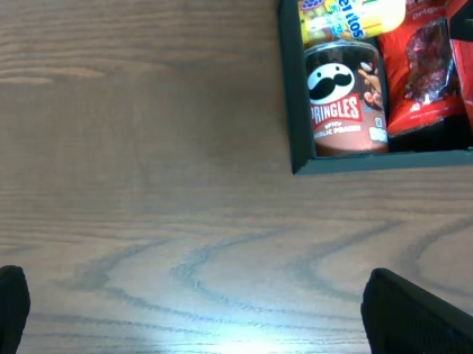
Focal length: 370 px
Q: Which way should the end effector shift to line up with the red bag at (426, 101), left or right?
A: right
Q: How far forward until the jaws are level with the red bag at (426, 101) in mm? Just the number.
A: 238
